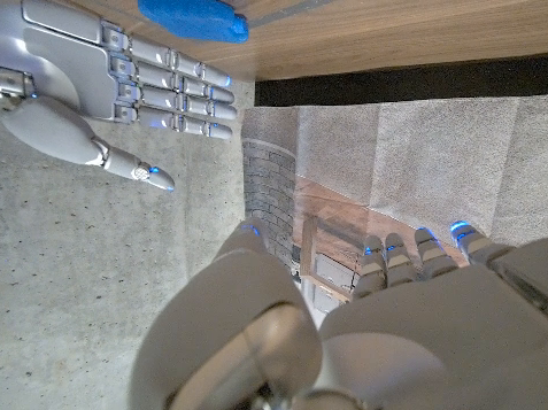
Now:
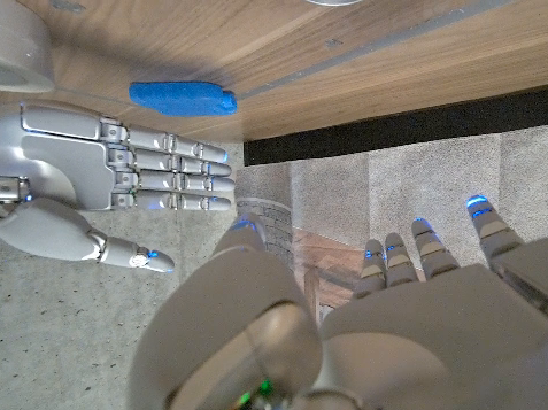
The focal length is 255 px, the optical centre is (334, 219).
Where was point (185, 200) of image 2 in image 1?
[187, 122]
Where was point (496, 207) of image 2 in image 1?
[500, 175]
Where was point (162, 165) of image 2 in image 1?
[164, 83]
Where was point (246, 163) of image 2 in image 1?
[256, 104]
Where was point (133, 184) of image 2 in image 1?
[136, 98]
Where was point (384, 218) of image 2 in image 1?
[387, 175]
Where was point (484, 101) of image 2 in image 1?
[509, 61]
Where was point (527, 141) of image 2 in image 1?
[545, 109]
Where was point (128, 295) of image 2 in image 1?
[135, 219]
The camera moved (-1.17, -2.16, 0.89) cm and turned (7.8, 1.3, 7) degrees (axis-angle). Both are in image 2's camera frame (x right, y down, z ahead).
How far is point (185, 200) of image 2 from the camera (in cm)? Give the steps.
Match in image 1: (187, 122)
Lens distortion: small, but non-square pixels can throw off triangulation
Depth ≈ 29.3 cm
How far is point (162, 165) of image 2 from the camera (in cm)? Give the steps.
Match in image 1: (164, 83)
Lens distortion: small, but non-square pixels can throw off triangulation
Depth ≈ 27.0 cm
